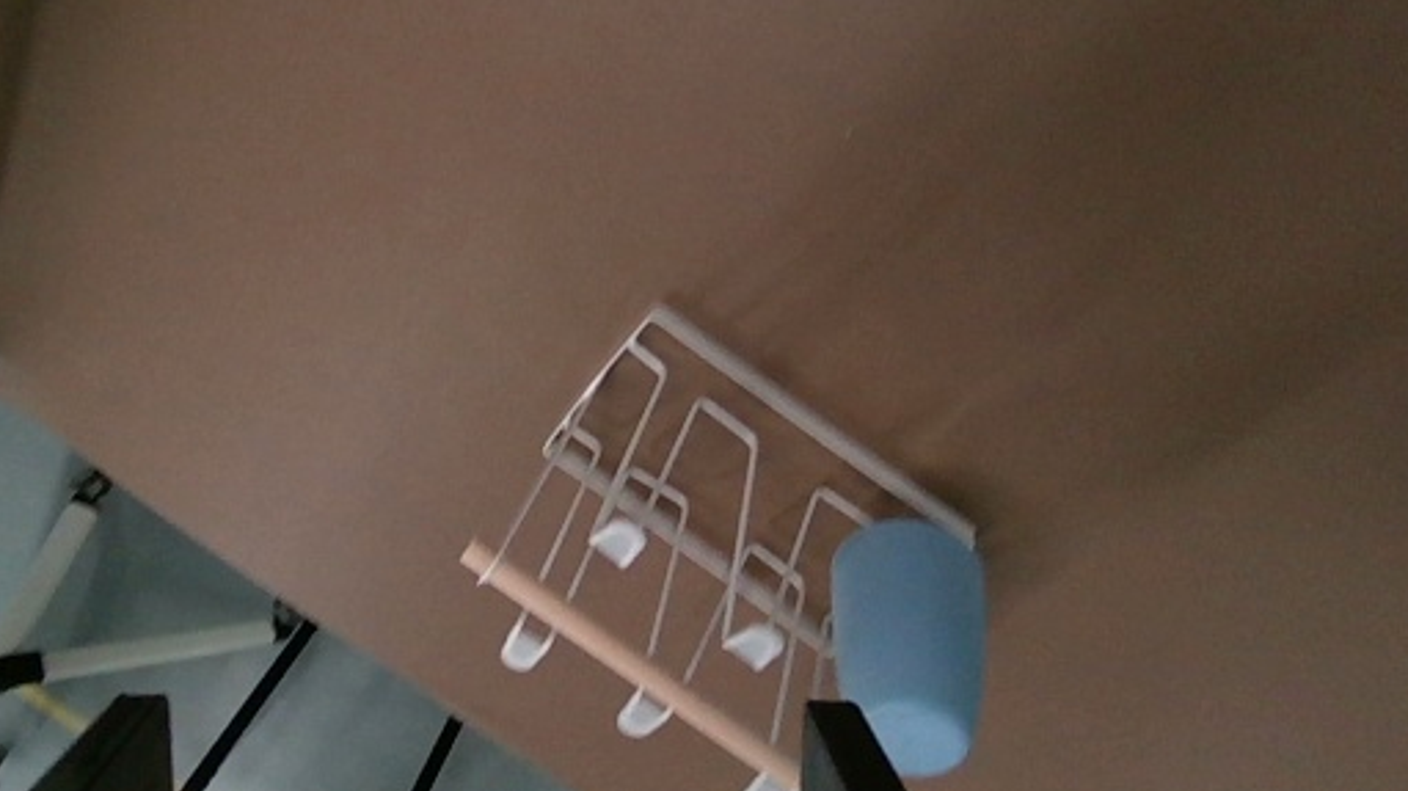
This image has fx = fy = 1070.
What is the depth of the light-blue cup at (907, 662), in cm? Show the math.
Real size ≈ 13.4 cm
Opposite edges: (907, 519), (907, 775)
Size in pixels = 775 - 519 = 256 px
Distance from the camera = focal length * real size / size in pixels = 1070 * 13.4 / 256 = 56.0 cm
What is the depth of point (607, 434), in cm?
65.8
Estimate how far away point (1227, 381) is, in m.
0.511
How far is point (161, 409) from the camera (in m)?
0.784
